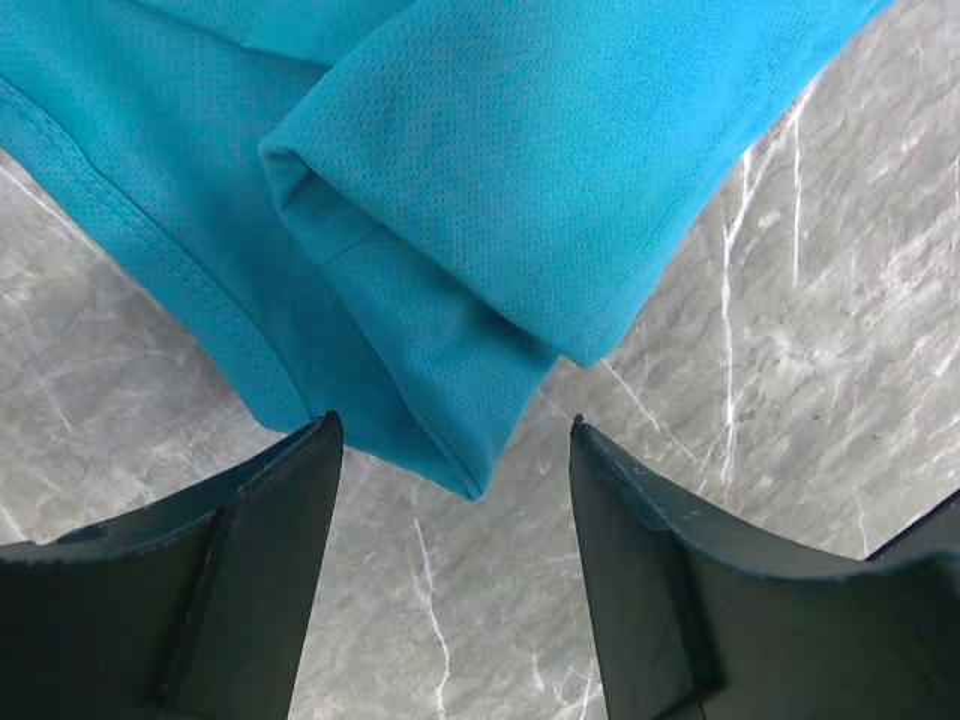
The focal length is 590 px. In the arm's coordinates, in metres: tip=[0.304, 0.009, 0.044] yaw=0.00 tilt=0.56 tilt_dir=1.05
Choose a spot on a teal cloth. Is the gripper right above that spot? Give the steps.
Teal cloth: pixel (395, 203)
Spot straight below the gripper: (454, 433)
Gap right in the image ~ -0.014 m
Gap up in the image ~ 0.059 m
Image right, in the arm's axes = (cos(yaw), sin(yaw)) = (cos(0.00), sin(0.00)) = (1.000, 0.000)
Image up, in the arm's axes = (-sin(yaw), cos(yaw)) = (0.000, 1.000)
Move = gap right * image right + gap up * image up = -0.014 * (1.000, 0.000) + 0.059 * (0.000, 1.000) = (-0.014, 0.059) m
New position = tip + move = (0.304, 0.009) + (-0.014, 0.059) = (0.290, 0.068) m
Length of the move = sqrt((-0.014)**2 + 0.059**2) = 0.061 m
Lined up (within 0.02 m)? 0.061 >= 0.02, so no
